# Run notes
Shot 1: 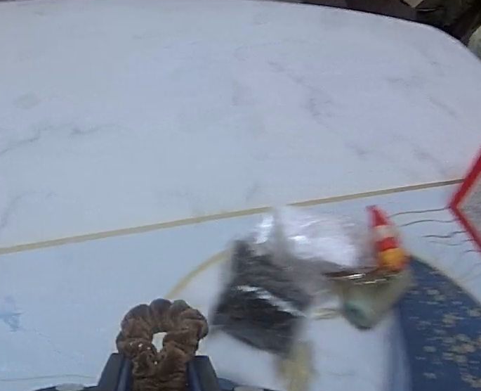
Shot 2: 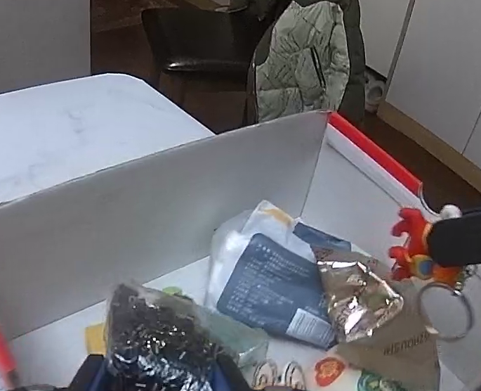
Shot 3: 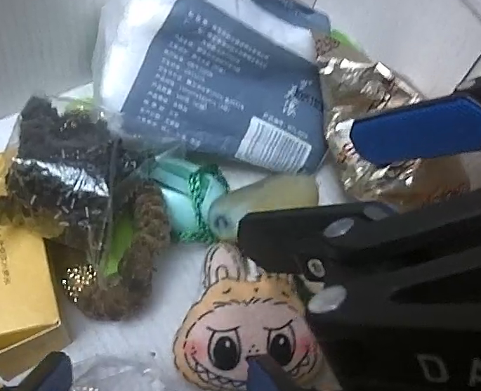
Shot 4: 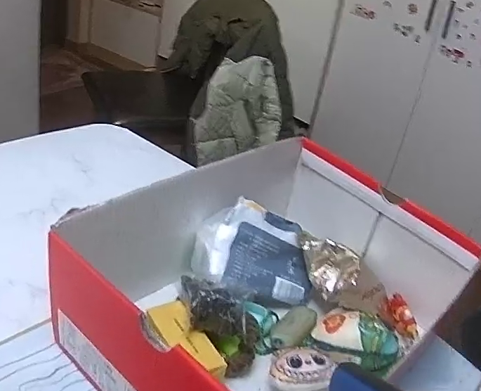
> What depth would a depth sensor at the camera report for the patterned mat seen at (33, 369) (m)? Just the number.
0.345
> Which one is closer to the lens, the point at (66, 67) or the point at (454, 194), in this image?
point at (454, 194)
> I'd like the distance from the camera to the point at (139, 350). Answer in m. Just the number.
0.281
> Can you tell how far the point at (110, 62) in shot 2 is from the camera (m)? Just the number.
2.212
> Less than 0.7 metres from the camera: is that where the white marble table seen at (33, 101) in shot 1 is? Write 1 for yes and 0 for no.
1
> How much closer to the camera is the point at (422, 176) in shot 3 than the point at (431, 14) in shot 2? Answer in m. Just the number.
1.592
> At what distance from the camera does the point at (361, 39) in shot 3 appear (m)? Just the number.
0.275
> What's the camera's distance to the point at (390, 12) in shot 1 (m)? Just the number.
1.577
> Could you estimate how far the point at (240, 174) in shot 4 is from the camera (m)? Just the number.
0.459
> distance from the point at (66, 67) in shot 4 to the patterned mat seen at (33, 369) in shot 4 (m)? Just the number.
2.788
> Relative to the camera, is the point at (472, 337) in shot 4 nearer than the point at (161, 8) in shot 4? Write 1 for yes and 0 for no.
1
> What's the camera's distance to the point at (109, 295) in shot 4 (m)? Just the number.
0.288
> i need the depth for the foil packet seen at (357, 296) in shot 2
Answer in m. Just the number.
0.313
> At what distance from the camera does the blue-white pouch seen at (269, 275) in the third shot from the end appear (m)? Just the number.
0.339
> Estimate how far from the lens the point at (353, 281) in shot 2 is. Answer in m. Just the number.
0.317
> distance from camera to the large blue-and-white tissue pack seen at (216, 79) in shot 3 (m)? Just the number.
0.203
